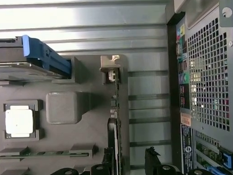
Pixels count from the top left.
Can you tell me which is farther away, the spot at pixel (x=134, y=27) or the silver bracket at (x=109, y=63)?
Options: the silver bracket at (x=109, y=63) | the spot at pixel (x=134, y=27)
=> the spot at pixel (x=134, y=27)
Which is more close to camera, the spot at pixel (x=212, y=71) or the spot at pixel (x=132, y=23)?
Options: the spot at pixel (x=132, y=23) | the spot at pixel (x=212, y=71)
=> the spot at pixel (x=212, y=71)
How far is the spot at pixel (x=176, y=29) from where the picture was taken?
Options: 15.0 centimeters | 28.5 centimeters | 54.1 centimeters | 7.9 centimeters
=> 28.5 centimeters
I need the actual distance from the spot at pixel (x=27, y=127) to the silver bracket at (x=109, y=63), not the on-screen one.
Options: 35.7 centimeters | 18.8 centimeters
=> 18.8 centimeters
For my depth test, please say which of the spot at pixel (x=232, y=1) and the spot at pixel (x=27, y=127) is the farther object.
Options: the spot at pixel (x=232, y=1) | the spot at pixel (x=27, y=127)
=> the spot at pixel (x=27, y=127)
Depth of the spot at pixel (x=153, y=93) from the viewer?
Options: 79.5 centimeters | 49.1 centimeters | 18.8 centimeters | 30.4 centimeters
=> 30.4 centimeters
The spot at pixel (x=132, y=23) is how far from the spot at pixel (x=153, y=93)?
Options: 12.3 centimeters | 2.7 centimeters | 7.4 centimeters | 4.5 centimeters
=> 12.3 centimeters
